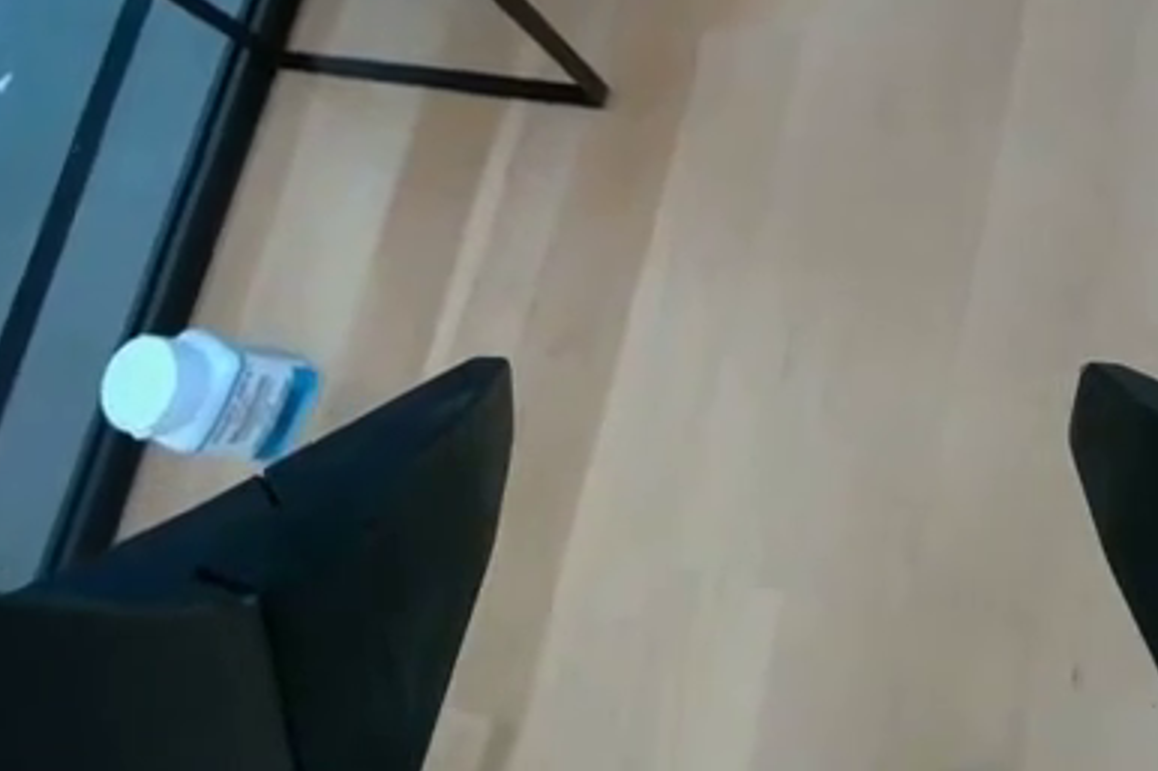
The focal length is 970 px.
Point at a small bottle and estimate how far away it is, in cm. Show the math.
Position in the image: (211, 400)
Opposite edges: (108, 368), (302, 422)
Apparent size = √((302 - 108)² + (422 - 368)²) = 201 px
Physical size ≈ 8.6 cm
Depth = focal length × physical size / apparent size = 970 × 8.6 / 201 = 41.5 cm
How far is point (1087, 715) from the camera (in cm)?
33.7
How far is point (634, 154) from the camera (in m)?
0.45
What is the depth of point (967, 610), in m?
0.36
